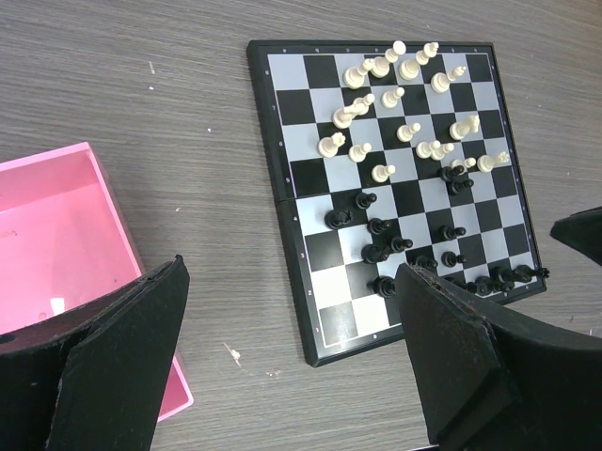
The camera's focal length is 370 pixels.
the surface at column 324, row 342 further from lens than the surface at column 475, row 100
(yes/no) No
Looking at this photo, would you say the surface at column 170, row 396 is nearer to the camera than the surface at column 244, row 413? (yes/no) Yes
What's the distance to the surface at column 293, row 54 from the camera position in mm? Looks like 326mm.
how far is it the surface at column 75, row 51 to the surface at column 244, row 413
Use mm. Straight line: 314mm.
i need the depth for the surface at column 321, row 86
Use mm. Maybe 331mm.
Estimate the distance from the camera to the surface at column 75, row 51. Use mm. Maybe 281mm.
